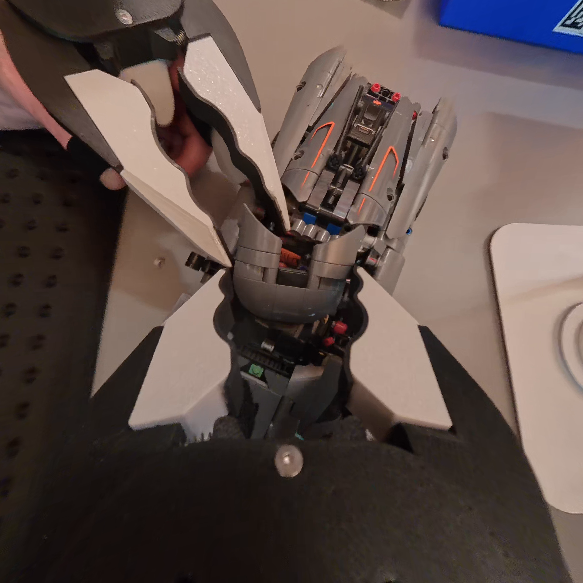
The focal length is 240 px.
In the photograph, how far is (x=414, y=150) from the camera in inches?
6.54

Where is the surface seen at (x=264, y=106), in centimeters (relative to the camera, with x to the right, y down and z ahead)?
(-2.7, -18.3, 24.3)

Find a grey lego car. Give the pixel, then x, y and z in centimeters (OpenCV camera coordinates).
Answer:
(347, 164), at (3.5, -8.1, 15.5)

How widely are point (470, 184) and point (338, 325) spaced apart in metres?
0.21

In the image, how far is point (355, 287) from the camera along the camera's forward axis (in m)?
0.12

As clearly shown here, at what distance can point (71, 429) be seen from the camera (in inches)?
6.54

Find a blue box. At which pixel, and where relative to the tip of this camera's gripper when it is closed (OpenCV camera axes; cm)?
(511,25), offset (23.6, -27.2, 11.1)

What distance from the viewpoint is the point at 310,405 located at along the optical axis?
0.14 metres

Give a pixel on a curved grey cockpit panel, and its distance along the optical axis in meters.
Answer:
[255, 240], 0.129 meters

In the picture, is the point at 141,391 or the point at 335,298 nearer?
the point at 141,391

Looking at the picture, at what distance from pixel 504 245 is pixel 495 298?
5.0cm

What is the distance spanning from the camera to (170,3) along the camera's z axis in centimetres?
11.4

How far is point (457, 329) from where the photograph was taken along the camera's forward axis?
20.5cm

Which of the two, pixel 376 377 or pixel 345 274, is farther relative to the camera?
pixel 345 274

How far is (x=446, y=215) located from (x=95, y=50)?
26.4cm

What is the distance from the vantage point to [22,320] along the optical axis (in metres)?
0.17

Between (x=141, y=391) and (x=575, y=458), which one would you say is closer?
(x=141, y=391)

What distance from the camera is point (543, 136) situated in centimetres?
25.1

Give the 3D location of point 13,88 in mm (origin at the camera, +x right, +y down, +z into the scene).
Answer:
(-148, -108, 130)

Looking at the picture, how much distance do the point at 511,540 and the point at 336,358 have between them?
0.323ft
